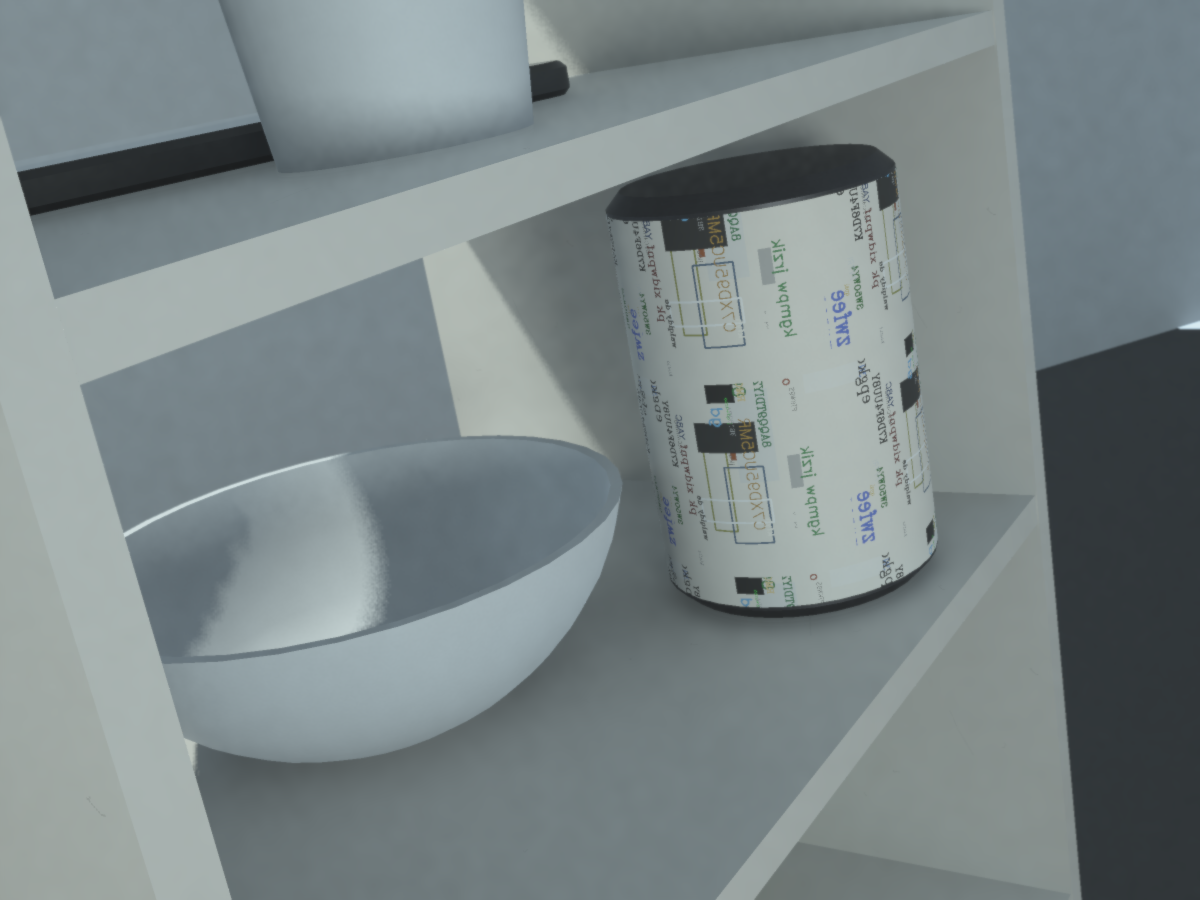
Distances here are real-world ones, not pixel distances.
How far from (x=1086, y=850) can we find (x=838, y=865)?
1.768m

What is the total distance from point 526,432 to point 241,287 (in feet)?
1.137

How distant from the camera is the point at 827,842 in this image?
0.495 metres

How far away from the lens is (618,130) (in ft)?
0.729

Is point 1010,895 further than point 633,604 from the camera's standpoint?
Yes

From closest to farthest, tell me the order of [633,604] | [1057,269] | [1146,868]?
[633,604] < [1146,868] < [1057,269]

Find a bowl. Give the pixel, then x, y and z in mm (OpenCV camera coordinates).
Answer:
(367, 573), at (-66, 35, 401)

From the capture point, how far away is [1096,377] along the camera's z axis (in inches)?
165.87

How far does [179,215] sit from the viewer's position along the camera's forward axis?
0.206 m

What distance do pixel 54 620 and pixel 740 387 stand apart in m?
0.218

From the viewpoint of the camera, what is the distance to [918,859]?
0.477 metres

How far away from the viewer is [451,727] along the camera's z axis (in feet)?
1.059

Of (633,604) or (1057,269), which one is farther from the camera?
(1057,269)

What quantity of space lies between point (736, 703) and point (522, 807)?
5.7cm

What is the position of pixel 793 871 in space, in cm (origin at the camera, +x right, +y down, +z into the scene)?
(6.7, 14.6, 48.6)

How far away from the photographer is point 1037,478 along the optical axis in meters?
0.409

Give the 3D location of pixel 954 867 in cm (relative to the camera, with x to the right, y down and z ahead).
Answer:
(11.8, 13.9, 47.0)

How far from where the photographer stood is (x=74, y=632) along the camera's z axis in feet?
0.462
